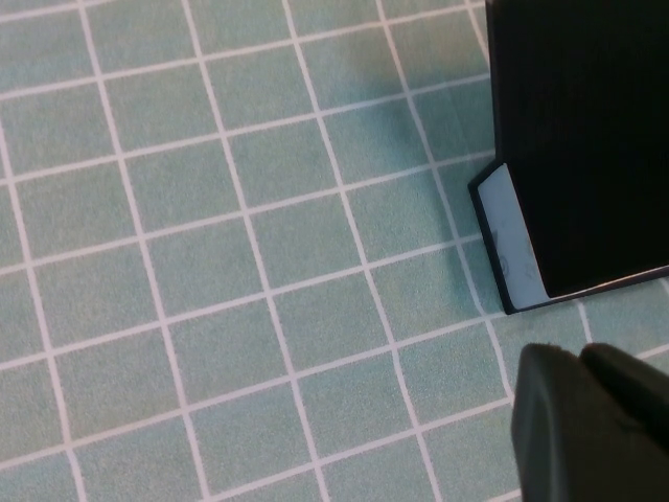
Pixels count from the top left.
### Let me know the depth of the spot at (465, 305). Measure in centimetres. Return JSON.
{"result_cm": 29.8}

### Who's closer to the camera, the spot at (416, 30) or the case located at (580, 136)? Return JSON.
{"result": "case located at (580, 136)"}

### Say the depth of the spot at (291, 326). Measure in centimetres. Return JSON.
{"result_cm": 28.6}

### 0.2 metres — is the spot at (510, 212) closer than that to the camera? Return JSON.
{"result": false}

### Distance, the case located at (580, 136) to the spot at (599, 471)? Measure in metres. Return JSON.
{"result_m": 0.200}

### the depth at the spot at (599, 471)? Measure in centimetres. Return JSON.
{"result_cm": 7.2}

